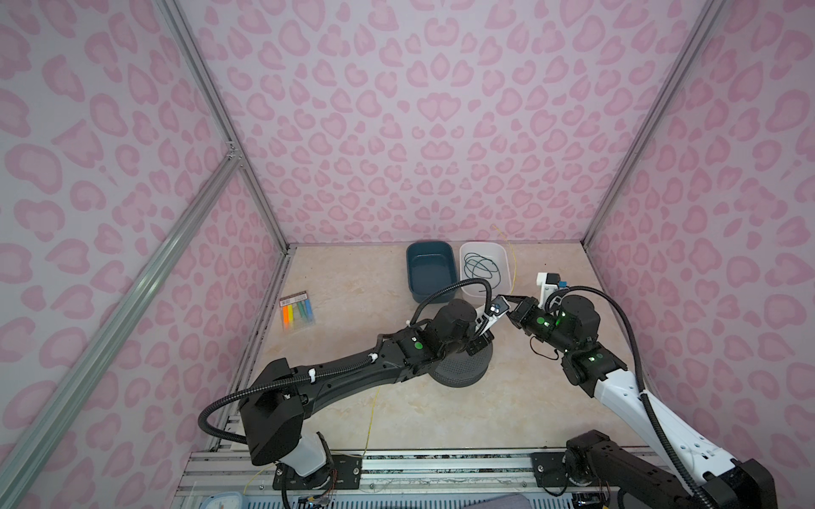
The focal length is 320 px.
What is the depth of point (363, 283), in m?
1.12
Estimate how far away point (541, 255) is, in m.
1.20
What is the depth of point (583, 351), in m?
0.59
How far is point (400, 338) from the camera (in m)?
0.57
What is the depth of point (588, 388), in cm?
57.5
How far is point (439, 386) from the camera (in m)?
0.88
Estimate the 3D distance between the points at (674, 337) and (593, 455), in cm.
46.1
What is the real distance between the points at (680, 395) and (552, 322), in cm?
50.9
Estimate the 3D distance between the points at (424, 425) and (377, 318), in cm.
35.4
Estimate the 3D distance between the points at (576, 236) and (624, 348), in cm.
47.5
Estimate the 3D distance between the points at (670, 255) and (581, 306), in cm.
50.0
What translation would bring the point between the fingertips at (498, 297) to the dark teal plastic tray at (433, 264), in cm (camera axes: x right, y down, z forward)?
-14.1, -8.6, 40.1
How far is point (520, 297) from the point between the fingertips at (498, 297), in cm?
6.0
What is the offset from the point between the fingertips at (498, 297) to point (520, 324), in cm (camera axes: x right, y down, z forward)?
2.3, 5.1, -9.6
